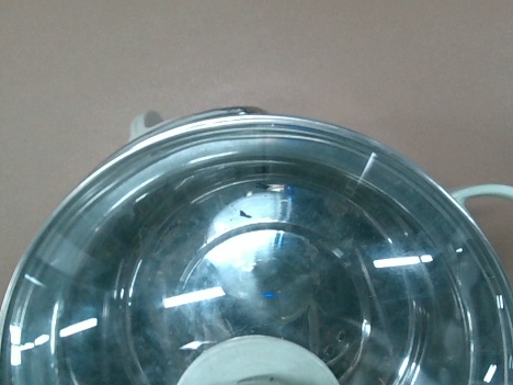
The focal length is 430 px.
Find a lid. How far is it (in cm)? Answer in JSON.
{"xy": [226, 228], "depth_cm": 20.5}
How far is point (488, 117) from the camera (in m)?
0.304
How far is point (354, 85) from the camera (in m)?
0.302
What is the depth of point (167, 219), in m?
0.205
